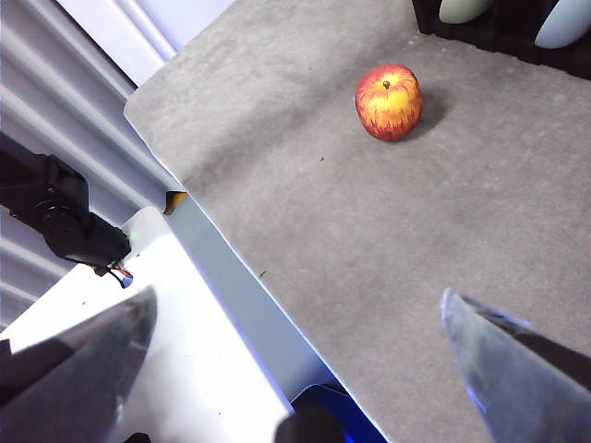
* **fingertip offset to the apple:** Right by 8.8 cm, up by 3.4 cm and forward by 32.3 cm.
